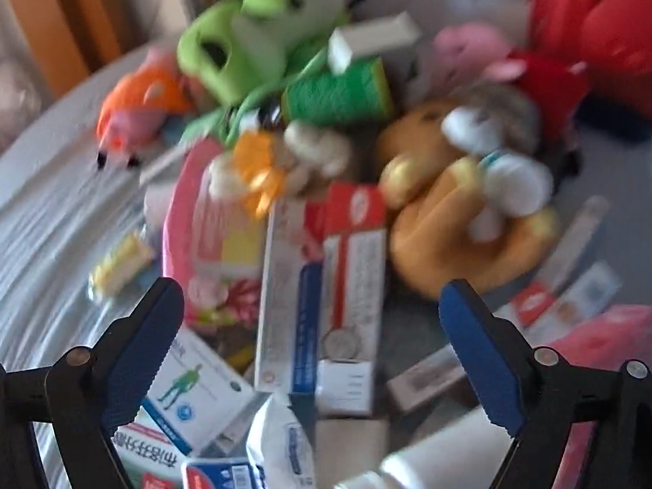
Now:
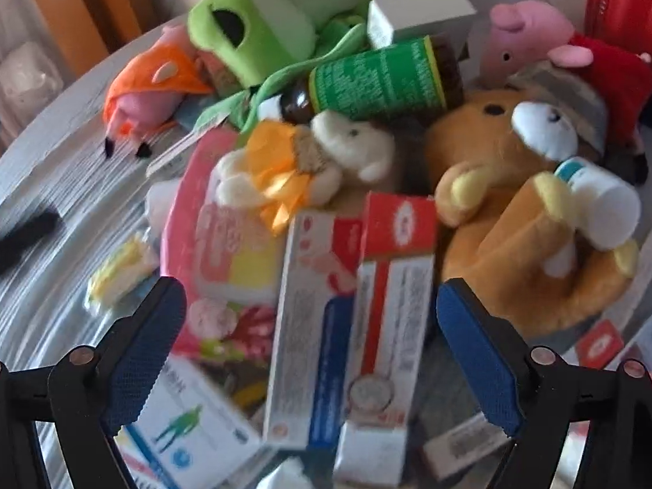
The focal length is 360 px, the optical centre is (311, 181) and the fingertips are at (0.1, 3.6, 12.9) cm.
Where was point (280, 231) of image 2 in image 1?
[263, 215]
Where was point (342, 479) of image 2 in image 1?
[323, 413]
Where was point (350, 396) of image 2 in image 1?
[324, 347]
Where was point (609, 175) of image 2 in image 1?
[526, 160]
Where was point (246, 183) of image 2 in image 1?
[235, 179]
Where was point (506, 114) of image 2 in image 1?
[441, 118]
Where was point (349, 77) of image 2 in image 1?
[315, 94]
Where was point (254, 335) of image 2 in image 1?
[243, 303]
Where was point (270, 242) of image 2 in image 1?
[253, 226]
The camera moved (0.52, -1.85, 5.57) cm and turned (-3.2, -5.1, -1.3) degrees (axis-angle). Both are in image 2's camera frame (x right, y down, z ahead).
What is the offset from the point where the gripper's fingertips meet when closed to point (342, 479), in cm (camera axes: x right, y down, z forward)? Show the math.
Same point in image 1: (323, 413)
Lens distortion: too large to triangulate
Estimated depth ≈ 12.0 cm
Right of the camera ≈ 1.4 cm
Down from the camera ≈ 13.5 cm
From the fingertips = (right, down, depth) − fingertips = (1.4, 13.5, 12.0) − (0.1, 3.6, 12.9) = (1.3, 9.9, -0.9) cm
Is that point where the fingertips would close? no
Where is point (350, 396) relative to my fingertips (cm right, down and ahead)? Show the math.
Same point in image 1: (324, 347)
Lens distortion: too large to triangulate
Estimated depth ≈ 16.4 cm
Right of the camera ≈ 2.1 cm
Down from the camera ≈ 11.3 cm
From the fingertips = (right, down, depth) − fingertips = (2.1, 11.3, 16.4) − (0.1, 3.6, 12.9) = (2.0, 7.7, 3.5) cm
Is that point where the fingertips would close? no
